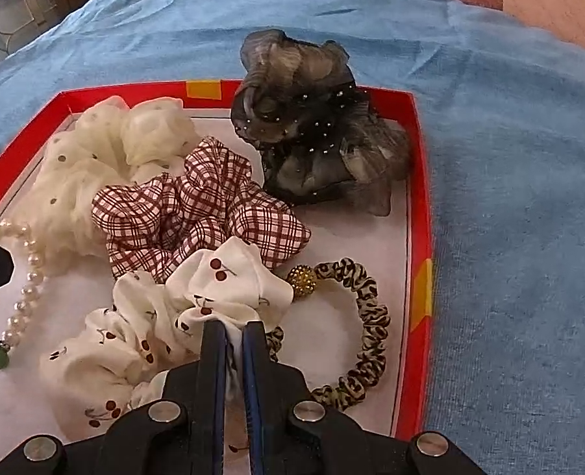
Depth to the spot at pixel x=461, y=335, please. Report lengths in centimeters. 16.0 cm
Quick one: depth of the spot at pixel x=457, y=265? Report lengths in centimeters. 18.2 cm
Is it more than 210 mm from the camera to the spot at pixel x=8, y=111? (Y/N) Y
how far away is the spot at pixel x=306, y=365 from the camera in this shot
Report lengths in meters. 0.149 m
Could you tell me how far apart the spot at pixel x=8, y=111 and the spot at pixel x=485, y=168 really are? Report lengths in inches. 17.1 in
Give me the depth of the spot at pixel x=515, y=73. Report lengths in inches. 10.7 in
